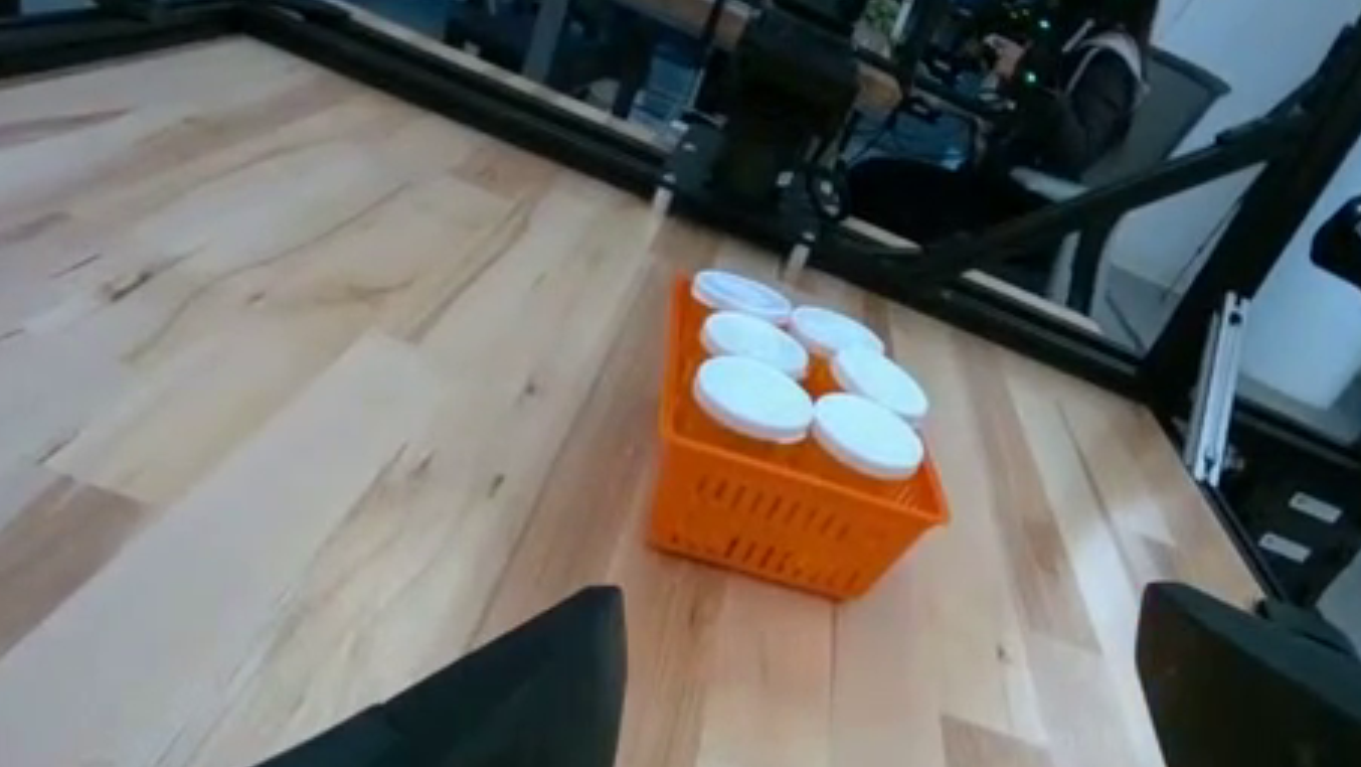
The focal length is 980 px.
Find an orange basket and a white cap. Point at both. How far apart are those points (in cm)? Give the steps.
Orange basket: pixel (752, 514), depth ~ 35.7 cm
White cap: pixel (861, 433), depth ~ 36.8 cm
Difference in the image plane ~ 5.0 cm
Depth difference = 36.8 - 35.7 = 1.1 cm
Total distance = sqrt(difference in the image plane**2 + depth difference**2) = sqrt(5.0**2 + 1.1**2) = 5.1 cm
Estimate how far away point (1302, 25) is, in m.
3.787
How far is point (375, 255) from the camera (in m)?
0.480
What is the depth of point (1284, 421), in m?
0.842
